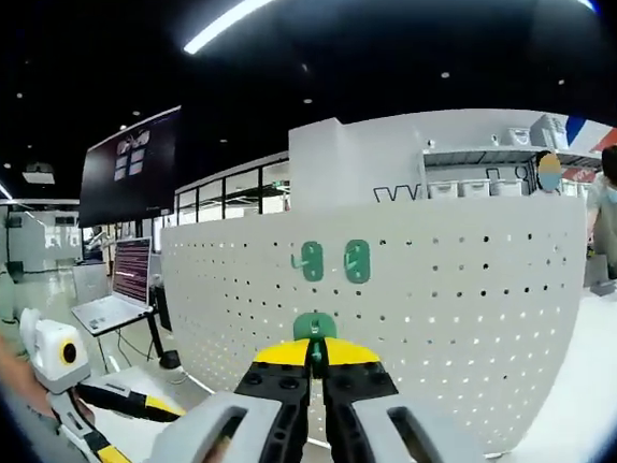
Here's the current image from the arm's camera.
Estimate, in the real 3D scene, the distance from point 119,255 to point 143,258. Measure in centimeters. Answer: Roughly 23.1 centimeters in a straight line.
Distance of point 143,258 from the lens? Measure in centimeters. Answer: The camera is 63.8 centimeters from point 143,258.
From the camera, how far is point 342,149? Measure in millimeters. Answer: 2715 millimeters or so.
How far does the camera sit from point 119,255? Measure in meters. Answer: Roughly 0.710 meters.
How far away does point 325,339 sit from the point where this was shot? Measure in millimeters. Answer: Point 325,339 sits about 110 millimeters away.
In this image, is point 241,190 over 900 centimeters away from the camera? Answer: No.
